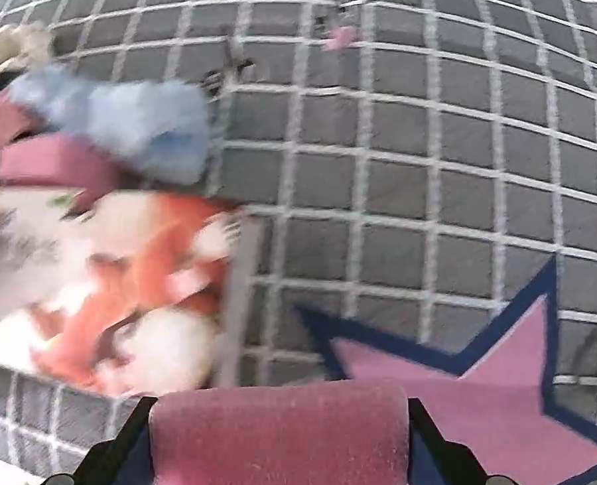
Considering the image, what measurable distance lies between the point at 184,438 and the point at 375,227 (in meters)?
0.162

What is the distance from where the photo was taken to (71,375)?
15.6 cm

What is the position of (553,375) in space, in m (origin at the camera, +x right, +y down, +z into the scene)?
(0.156, 0.074, 0.202)

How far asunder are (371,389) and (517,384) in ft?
0.489

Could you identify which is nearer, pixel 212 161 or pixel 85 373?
pixel 85 373

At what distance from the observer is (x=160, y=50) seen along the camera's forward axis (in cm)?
25.6

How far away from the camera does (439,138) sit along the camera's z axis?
23.4 cm

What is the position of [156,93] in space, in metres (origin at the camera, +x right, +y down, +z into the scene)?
(-0.072, -0.080, 0.195)

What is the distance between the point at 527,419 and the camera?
0.647 feet

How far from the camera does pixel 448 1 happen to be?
0.827 feet

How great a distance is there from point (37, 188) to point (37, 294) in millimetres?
55

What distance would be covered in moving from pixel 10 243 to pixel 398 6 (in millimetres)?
284

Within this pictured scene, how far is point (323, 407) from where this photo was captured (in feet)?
0.334

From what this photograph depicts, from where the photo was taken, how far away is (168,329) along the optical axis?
0.511ft

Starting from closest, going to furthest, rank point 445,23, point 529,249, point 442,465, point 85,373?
point 442,465 < point 85,373 < point 529,249 < point 445,23

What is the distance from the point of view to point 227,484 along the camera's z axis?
9.2cm

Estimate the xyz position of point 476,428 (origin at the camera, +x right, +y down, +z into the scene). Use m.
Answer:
(0.103, 0.102, 0.198)

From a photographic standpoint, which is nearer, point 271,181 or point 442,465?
point 442,465

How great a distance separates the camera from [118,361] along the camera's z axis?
0.155m

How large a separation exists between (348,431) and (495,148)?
20.6 cm

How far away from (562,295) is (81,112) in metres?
0.303

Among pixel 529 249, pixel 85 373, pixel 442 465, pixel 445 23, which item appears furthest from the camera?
pixel 445 23
